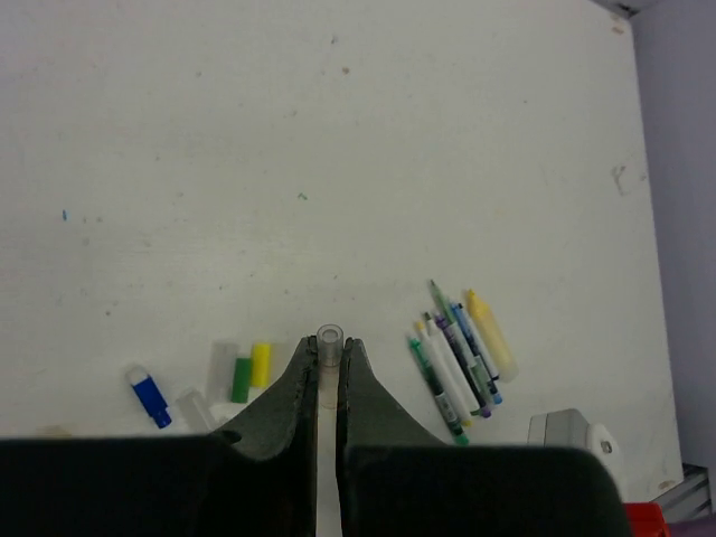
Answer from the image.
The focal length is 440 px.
### Which is the far one, the point at column 95, row 197 or the point at column 367, row 190?
The point at column 367, row 190

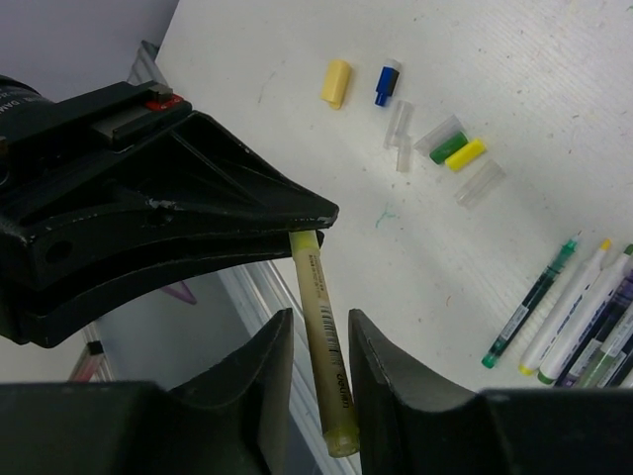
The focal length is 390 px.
### Which is the far one, the point at column 101, row 174 or the point at column 154, row 318?
The point at column 154, row 318

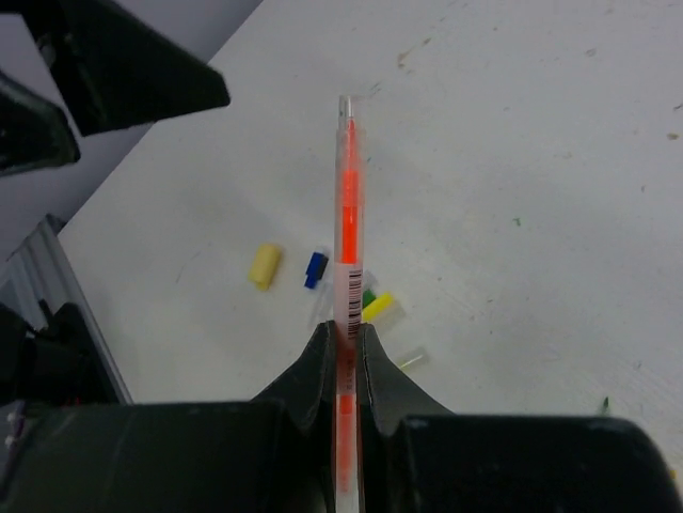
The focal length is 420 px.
### Which is the far one, the point at column 95, row 37 or the point at column 107, row 356?
The point at column 107, row 356

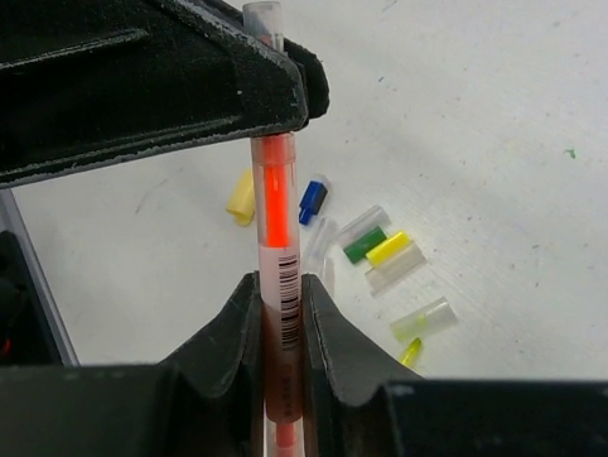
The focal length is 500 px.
### Which is the far one, the point at column 607, row 63 or the point at column 331, row 72?
The point at column 331, row 72

